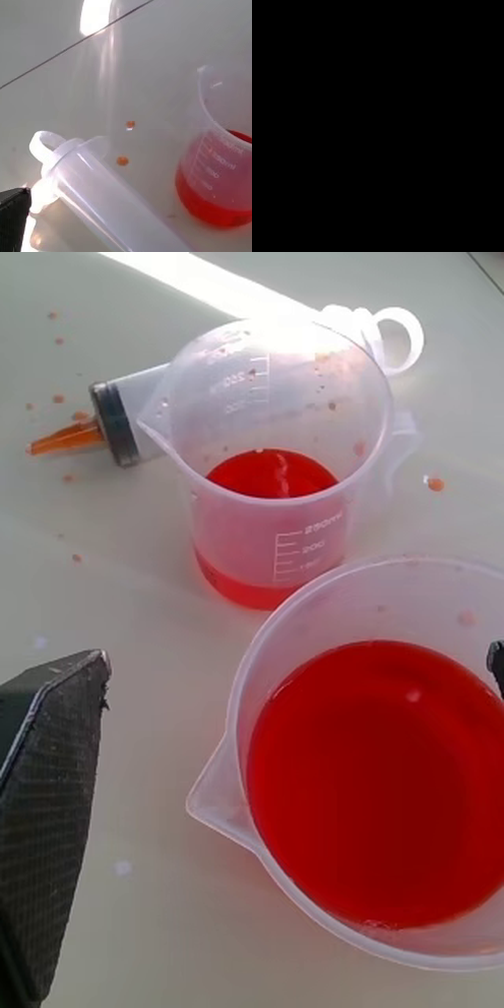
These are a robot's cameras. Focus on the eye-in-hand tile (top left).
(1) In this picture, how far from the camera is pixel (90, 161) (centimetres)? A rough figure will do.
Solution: 25 centimetres.
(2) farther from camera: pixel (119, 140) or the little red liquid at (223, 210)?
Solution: Pixel (119, 140).
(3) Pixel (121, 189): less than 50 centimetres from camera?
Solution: Yes.
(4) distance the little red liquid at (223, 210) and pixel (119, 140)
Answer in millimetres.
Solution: 99 millimetres.
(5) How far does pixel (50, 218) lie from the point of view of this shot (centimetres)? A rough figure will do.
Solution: 26 centimetres.
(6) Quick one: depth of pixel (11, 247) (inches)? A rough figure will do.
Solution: 3 inches.
